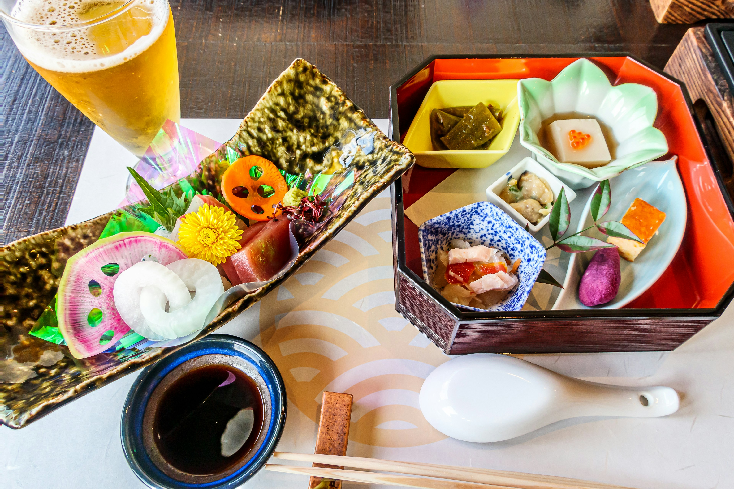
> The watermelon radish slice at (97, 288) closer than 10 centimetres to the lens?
no
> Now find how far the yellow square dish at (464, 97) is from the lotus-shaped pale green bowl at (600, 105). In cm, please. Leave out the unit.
8.3
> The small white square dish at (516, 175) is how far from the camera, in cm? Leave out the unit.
29.2
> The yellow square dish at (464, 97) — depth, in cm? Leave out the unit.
31.8
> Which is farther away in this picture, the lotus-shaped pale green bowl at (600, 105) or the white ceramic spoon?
lotus-shaped pale green bowl
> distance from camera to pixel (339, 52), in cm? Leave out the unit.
44.1
